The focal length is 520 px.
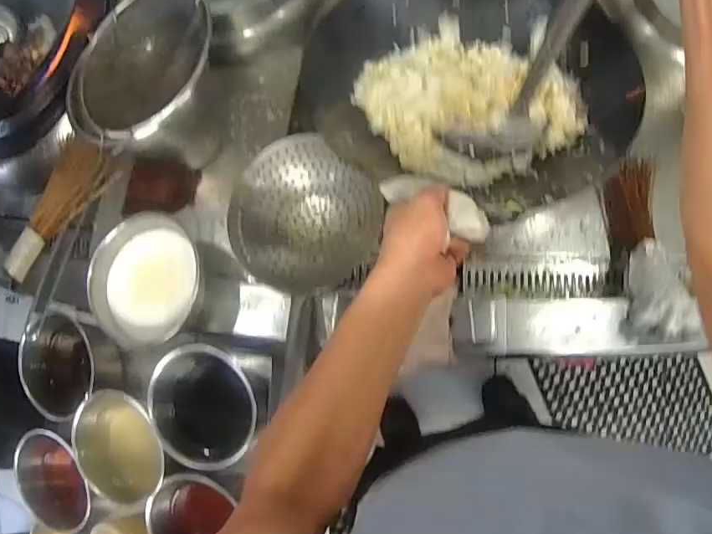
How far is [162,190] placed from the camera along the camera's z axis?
0.790m

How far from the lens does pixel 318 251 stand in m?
0.773

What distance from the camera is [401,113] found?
0.635 m

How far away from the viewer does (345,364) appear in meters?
0.394

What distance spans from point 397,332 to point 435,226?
0.311 ft

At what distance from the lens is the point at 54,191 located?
806 mm

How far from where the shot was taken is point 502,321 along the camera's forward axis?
0.677m

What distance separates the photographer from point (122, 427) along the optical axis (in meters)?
0.703

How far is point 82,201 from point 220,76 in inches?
13.17

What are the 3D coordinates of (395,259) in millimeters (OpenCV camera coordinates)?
(32, -6, 413)

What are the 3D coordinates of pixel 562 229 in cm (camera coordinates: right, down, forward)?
(32.3, -5.6, 76.5)

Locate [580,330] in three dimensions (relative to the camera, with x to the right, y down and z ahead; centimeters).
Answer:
(30.2, 9.5, 65.6)

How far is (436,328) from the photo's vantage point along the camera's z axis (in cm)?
67.6

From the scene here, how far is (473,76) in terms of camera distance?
0.635 metres
